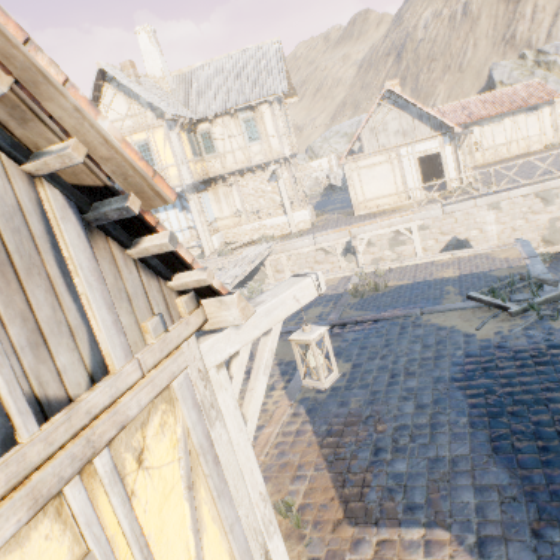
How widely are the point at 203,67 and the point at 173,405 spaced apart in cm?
2658

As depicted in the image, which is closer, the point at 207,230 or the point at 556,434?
the point at 556,434

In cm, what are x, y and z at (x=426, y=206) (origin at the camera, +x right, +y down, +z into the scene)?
(678, -341, 2168)

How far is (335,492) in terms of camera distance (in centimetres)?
576

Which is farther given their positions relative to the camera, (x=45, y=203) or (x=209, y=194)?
(x=209, y=194)

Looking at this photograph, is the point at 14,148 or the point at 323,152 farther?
the point at 323,152

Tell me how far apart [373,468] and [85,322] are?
4.68m

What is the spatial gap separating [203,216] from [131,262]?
22830 millimetres

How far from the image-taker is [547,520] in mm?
4536

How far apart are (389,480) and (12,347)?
4869 mm

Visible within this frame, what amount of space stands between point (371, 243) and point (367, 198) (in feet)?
12.9

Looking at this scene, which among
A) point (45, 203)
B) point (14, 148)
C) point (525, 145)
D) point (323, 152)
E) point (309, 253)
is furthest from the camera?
point (323, 152)

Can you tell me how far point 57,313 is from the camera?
2.27 metres

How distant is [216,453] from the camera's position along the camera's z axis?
3.16 metres

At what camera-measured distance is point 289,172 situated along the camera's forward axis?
25752 mm

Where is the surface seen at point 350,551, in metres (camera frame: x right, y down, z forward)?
(0.73, 2.77, 4.86)

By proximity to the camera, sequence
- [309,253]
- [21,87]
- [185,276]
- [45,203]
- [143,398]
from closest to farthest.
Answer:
[21,87], [45,203], [143,398], [185,276], [309,253]

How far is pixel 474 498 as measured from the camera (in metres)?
5.05

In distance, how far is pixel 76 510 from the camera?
211cm

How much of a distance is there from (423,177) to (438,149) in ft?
19.7

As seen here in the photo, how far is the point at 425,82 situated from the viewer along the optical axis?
2812 inches

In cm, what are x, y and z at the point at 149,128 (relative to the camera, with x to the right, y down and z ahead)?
(-608, -712, 2256)

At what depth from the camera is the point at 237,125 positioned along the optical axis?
2496cm
